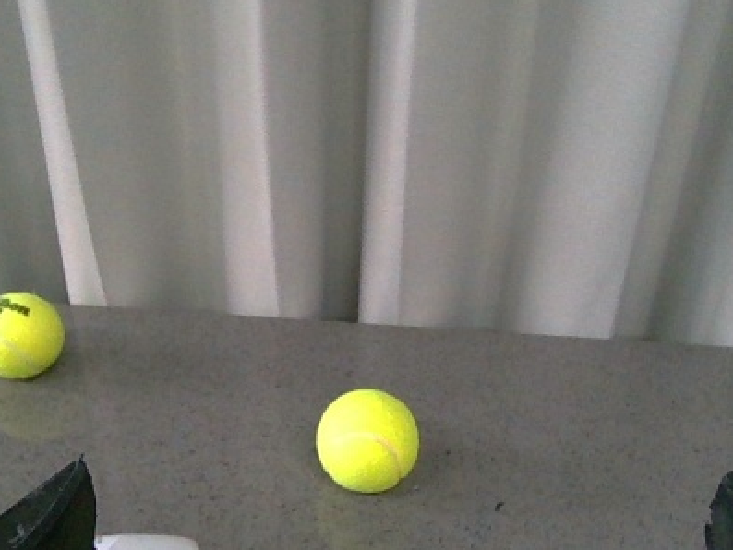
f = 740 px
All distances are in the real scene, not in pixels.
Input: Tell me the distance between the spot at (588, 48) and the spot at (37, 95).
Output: 43.7 cm
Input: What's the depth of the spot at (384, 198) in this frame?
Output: 63.4 cm
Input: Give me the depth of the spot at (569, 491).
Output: 50.4 cm
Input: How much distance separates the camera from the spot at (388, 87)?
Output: 58.9 cm
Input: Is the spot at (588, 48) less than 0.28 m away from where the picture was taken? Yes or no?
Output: No
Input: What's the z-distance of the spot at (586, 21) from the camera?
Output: 57.8 cm
